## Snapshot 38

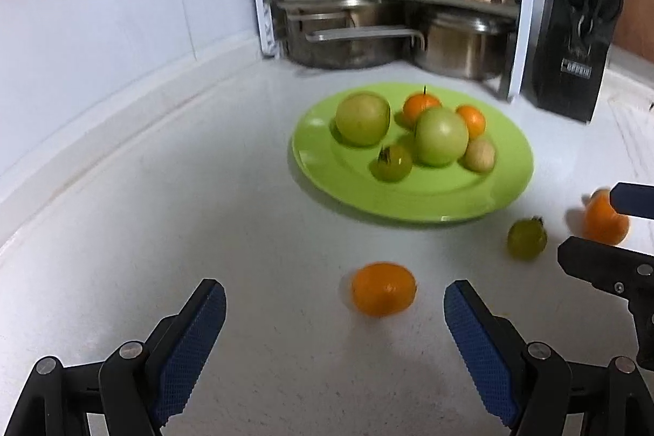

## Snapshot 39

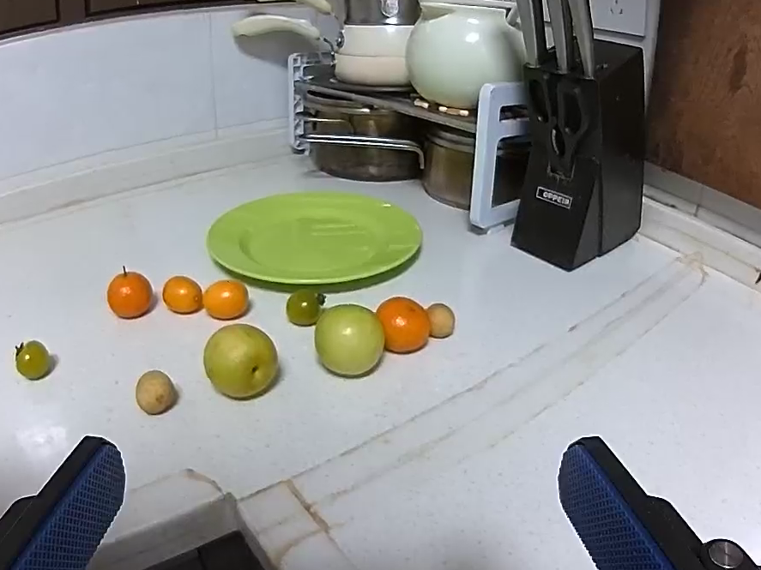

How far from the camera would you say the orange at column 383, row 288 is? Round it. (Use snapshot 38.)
Roughly 17 cm from the viewpoint.
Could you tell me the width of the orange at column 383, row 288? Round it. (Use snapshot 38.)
Best guess: 4 cm.
